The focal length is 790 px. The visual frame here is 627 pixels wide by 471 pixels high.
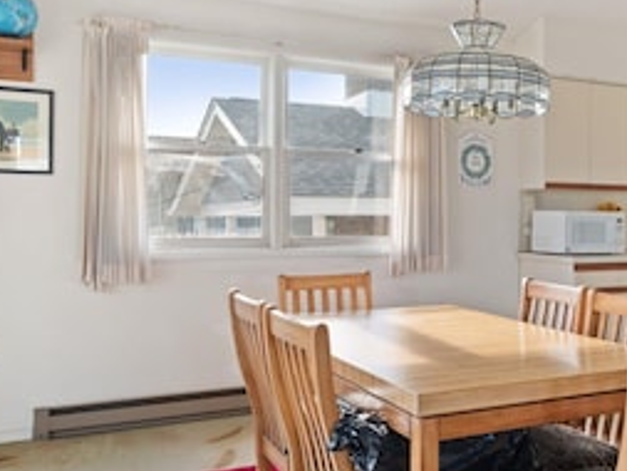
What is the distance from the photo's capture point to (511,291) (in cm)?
527

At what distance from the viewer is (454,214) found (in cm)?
514

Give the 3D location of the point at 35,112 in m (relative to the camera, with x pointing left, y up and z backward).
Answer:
(1.35, 0.63, -4.36)

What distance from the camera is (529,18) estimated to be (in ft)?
16.6

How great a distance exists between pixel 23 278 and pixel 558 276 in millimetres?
2997

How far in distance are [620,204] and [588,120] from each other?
0.79 meters

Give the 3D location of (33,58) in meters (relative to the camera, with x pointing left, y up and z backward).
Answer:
(1.36, 0.90, -4.33)

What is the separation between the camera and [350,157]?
5.01 m

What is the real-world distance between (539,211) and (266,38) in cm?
211

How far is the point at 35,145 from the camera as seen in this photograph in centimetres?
436

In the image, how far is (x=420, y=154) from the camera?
16.1 feet

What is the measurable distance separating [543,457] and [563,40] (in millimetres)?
3545

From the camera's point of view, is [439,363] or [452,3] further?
[452,3]

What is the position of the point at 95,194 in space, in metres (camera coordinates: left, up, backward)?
(1.07, 0.22, -4.36)

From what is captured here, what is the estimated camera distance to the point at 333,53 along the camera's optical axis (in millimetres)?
4876

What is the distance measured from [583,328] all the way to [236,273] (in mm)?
2431

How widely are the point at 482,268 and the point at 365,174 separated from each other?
1017mm

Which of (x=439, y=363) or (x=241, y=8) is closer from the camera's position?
(x=439, y=363)

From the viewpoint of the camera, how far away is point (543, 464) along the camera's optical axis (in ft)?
7.38

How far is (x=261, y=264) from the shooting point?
477cm
